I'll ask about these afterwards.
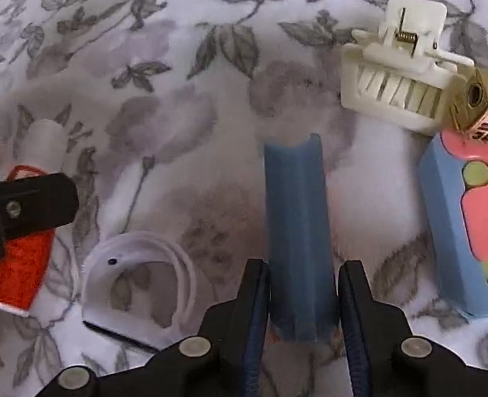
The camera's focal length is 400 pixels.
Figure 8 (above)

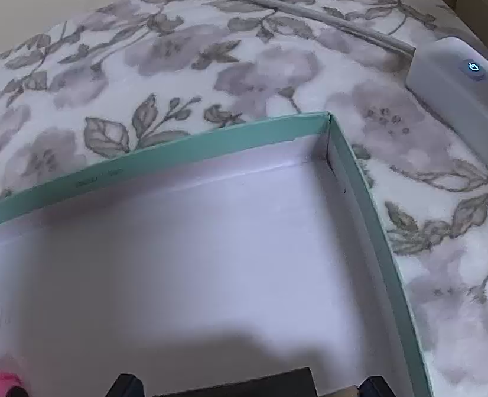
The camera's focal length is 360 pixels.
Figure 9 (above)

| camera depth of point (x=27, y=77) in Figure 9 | 0.279 m. |
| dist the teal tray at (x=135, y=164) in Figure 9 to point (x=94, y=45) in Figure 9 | 0.184 m. |
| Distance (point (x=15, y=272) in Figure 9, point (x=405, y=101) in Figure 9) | 0.251 m. |
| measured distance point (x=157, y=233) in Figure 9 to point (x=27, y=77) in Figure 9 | 0.231 m. |
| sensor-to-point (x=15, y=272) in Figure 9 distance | 0.173 m. |
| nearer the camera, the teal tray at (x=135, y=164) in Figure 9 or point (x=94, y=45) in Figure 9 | The teal tray at (x=135, y=164) in Figure 9. |
